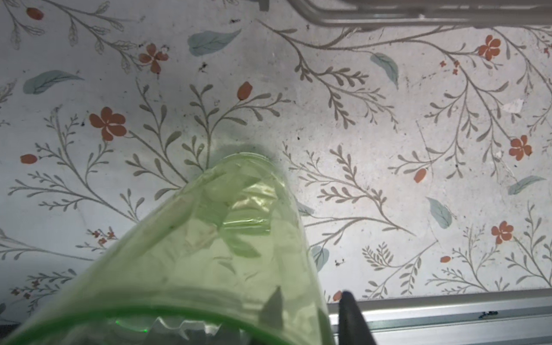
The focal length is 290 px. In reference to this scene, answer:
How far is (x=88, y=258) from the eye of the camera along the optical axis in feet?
0.699

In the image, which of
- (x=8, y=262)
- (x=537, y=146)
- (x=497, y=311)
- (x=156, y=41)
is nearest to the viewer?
(x=156, y=41)

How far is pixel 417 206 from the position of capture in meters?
0.206

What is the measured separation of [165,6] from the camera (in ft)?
0.547

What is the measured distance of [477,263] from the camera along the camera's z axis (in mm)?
221

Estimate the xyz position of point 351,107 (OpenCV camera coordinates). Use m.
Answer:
(0.051, -0.040, 0.184)

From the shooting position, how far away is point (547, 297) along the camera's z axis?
23.4cm

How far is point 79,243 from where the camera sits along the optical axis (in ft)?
0.688

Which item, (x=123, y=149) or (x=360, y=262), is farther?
(x=360, y=262)

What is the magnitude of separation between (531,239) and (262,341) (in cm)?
25.1

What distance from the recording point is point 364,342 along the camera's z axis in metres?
0.073

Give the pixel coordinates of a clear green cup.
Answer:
(218,242)

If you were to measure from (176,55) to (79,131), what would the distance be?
0.239ft

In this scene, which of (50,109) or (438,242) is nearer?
(50,109)

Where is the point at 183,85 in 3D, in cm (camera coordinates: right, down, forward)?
(-5.5, -5.0, 18.0)

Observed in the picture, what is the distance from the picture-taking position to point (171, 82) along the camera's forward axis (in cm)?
17.9

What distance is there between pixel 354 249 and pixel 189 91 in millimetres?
153

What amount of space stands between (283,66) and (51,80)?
13.4 centimetres
